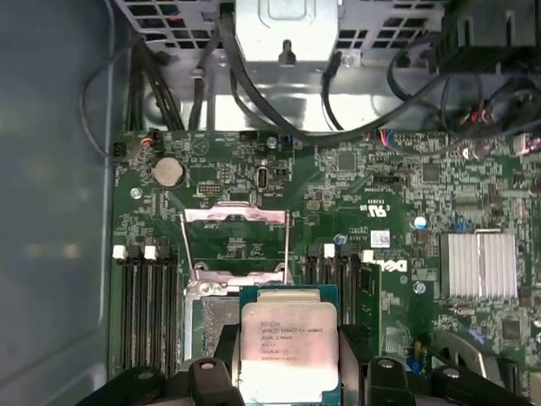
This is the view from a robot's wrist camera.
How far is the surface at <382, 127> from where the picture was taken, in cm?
25.0 cm
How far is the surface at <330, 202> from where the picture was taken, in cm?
23.7 cm
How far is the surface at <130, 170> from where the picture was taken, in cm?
24.1 cm
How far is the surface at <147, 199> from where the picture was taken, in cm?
23.9 cm
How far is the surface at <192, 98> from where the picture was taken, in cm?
26.1 cm
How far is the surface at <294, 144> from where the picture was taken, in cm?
24.0 cm
